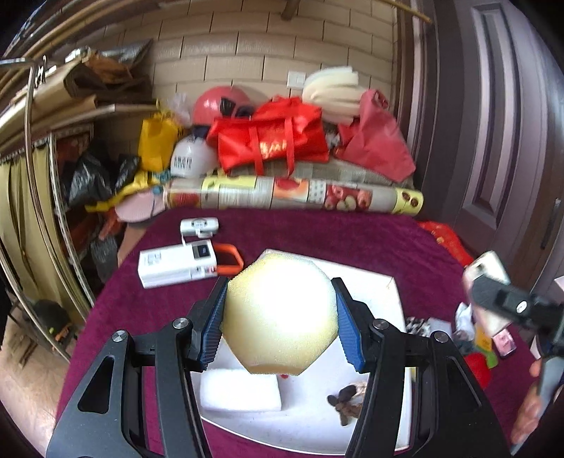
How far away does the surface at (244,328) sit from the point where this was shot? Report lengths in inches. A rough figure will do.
4in
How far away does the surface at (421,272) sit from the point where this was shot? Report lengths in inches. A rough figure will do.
17in
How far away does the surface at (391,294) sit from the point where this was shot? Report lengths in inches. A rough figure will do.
13in
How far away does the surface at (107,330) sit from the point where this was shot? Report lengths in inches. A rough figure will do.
9in
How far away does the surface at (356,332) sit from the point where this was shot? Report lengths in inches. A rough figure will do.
3in
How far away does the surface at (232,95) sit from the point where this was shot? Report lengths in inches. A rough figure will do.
28in
